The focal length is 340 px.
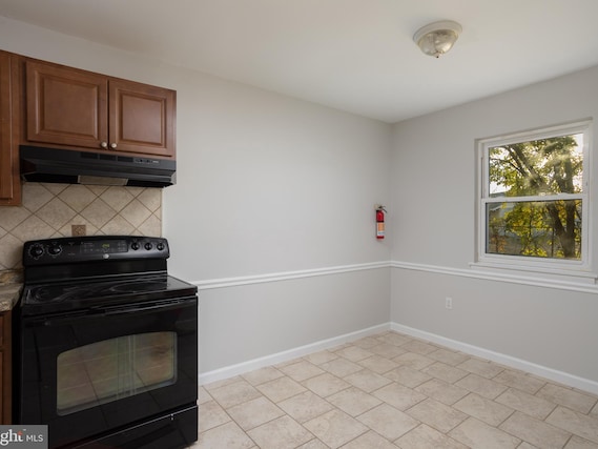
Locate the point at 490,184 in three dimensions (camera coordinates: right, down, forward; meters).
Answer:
(1.87, -0.39, 3.28)

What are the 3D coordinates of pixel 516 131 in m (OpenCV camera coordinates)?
(1.96, -0.83, 3.01)

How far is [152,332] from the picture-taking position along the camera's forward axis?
1.88 metres

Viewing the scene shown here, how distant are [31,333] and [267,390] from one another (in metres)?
1.64

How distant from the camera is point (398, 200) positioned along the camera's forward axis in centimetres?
404

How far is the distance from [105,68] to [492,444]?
3390 millimetres

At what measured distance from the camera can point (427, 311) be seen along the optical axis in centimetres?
372

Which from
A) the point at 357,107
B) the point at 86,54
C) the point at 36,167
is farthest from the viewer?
the point at 357,107

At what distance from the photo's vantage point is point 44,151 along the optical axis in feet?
6.11

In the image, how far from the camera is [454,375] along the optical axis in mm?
2848

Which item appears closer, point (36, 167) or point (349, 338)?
point (36, 167)

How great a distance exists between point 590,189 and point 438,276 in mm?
1521

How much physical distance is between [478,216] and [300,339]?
212 centimetres

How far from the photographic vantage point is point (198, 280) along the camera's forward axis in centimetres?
271

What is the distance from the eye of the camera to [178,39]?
2.25 metres

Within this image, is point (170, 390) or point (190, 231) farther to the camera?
point (190, 231)

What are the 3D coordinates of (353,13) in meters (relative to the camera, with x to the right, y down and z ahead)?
(0.31, -1.20, 1.94)

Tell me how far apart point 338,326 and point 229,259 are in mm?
1478

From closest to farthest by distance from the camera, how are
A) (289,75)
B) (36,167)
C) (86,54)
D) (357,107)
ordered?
(36,167) < (86,54) < (289,75) < (357,107)

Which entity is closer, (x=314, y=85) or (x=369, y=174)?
(x=314, y=85)

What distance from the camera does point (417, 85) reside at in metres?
2.95

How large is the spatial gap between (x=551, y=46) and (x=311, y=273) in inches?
101

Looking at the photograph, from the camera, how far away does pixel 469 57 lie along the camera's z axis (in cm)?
241
